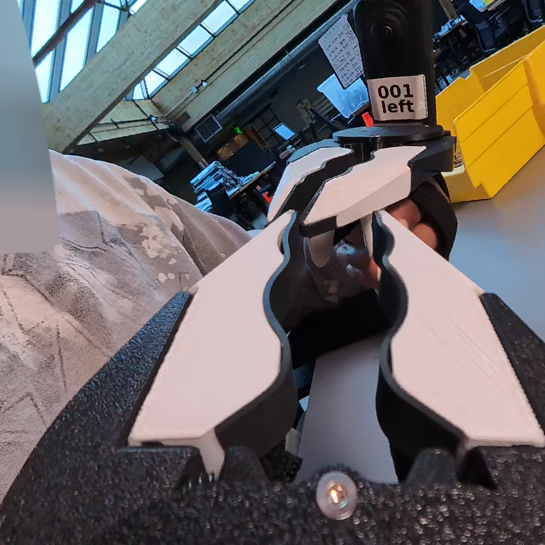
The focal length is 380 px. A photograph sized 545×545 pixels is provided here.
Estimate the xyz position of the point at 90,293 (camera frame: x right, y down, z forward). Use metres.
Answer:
(-0.109, 0.012, 0.260)

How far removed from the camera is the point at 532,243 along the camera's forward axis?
280mm

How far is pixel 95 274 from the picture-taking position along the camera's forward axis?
272 millimetres

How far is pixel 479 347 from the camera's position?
0.243 ft

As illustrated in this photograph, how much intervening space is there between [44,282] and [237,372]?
208mm

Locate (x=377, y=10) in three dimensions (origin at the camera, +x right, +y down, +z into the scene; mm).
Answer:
(62, -154, 205)

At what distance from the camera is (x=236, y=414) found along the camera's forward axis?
69 mm

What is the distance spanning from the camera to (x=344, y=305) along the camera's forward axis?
15.17 inches

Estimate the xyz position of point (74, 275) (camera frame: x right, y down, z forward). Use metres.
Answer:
(-0.118, 0.001, 0.261)

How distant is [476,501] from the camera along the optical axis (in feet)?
0.159

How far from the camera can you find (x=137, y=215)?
1.107ft

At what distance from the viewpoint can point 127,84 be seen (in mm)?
5239

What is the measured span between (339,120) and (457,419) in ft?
13.183

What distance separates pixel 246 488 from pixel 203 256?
34.8 cm

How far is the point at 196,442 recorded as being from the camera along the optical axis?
0.220 feet
